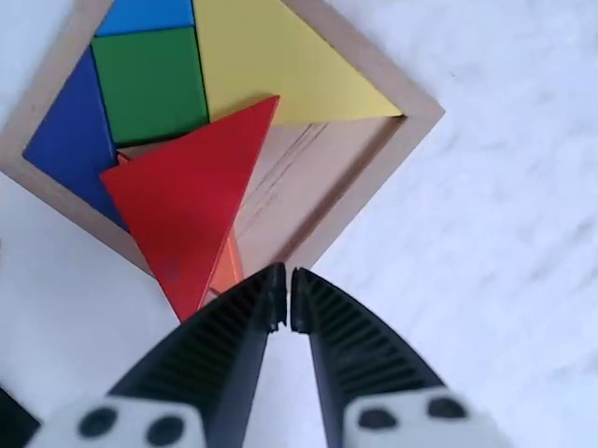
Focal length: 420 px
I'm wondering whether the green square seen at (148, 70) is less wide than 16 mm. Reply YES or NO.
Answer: NO.
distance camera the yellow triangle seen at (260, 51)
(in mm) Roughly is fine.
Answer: 145 mm.
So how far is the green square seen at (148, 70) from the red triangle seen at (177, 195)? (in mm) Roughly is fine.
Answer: 44 mm.
